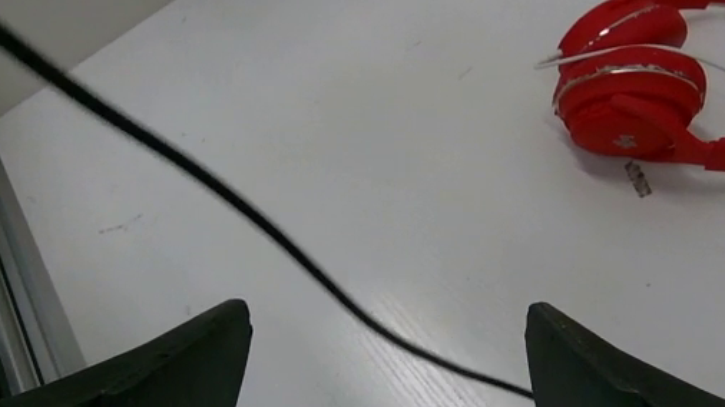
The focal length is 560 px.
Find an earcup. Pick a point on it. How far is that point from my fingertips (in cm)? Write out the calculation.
Where the fingertips would meet: pixel (384, 314), depth ≈ 14.9 cm
Earcup: pixel (628, 102), depth ≈ 33.8 cm
Forward = object depth - fingertip depth = 33.8 - 14.9 = 18.9 cm
Right of the fingertips ≈ 14.0 cm
Down from the fingertips ≈ -10.4 cm
Straight-line distance = √(forward² + right² + down²) = √(18.9² + 14.0² + (-10.4)²) = 25.7 cm
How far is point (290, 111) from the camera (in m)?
0.506
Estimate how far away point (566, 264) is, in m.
0.366
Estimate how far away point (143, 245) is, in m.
0.464
